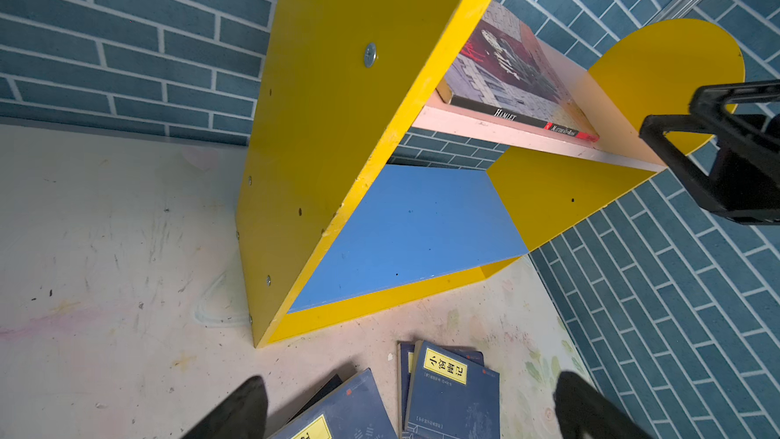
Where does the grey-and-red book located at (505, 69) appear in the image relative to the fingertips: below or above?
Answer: Above.
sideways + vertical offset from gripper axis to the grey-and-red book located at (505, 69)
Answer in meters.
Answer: Right: 0.070 m, up: 0.081 m.
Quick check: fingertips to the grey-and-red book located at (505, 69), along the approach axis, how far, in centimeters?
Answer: 16.3 cm.
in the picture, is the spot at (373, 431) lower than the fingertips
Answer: Yes.
